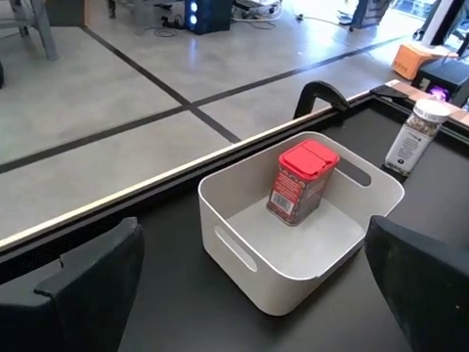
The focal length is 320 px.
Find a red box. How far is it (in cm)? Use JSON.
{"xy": [301, 183], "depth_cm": 33.6}
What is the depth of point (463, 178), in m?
0.495
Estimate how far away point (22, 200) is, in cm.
156.9
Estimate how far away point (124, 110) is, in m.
2.294
